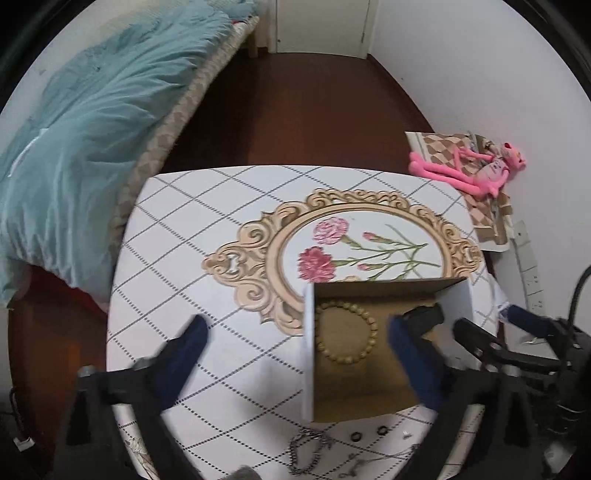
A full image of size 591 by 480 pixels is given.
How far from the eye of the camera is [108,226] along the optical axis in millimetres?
253

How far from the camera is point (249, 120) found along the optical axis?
1.043m

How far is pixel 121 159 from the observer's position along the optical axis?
267 millimetres

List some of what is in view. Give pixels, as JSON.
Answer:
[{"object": "silver chain", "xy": [306, 452]}]

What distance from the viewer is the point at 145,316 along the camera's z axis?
0.231 m

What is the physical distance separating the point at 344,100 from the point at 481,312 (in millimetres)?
1379

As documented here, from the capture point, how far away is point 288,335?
236 mm

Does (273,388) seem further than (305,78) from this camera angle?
No

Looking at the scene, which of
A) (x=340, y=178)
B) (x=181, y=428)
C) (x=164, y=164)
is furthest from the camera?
(x=164, y=164)

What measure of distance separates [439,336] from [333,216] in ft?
0.694

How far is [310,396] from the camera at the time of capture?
150mm

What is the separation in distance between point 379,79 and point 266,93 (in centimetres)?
97.4

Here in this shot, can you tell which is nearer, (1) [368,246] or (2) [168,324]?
(2) [168,324]

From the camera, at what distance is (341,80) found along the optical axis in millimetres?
1293

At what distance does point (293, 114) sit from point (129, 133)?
1.006 metres

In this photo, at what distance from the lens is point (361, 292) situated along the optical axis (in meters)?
0.227

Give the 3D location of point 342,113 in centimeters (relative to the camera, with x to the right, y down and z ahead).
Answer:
(25.9, -78.2, 110.2)

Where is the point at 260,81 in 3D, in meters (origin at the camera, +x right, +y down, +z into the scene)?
(-0.253, -1.173, 1.238)
